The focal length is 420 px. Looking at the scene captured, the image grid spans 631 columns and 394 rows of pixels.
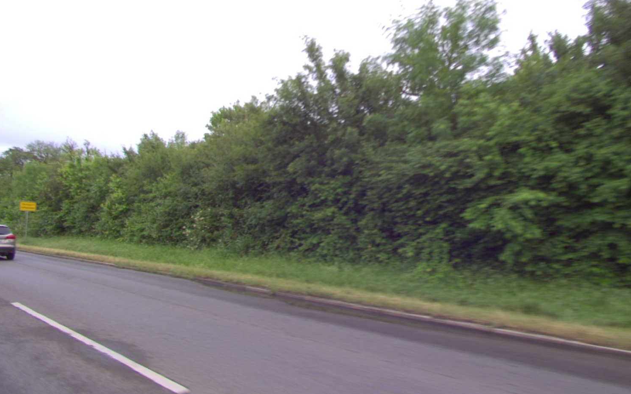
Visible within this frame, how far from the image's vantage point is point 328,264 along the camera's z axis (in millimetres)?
14327

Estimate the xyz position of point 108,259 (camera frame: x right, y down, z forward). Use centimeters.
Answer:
(-909, 268, 1921)

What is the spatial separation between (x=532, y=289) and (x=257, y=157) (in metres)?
10.7

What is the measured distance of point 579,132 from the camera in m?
9.35

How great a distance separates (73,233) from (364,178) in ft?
82.7

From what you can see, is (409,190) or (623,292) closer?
(623,292)

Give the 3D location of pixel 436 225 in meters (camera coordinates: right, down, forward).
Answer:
(3.41, 0.79, 11.80)

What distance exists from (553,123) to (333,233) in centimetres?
706

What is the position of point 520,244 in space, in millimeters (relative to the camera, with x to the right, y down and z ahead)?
(4925, 1102, 9919)

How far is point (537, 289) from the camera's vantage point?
28.8 feet

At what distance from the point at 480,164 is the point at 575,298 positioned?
3656mm

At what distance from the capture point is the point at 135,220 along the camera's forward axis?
79.7 feet

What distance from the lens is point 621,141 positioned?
28.4ft

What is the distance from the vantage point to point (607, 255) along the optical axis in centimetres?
884

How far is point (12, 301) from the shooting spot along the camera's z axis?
8229mm

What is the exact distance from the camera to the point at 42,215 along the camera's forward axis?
3497cm

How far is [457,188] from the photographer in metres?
10.8

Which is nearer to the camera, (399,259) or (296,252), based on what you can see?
(399,259)

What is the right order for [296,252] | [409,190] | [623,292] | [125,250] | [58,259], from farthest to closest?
[125,250] → [58,259] → [296,252] → [409,190] → [623,292]

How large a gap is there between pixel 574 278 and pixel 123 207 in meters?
24.9

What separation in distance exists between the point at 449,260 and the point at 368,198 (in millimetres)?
3644

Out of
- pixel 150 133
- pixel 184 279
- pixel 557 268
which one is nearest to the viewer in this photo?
pixel 557 268
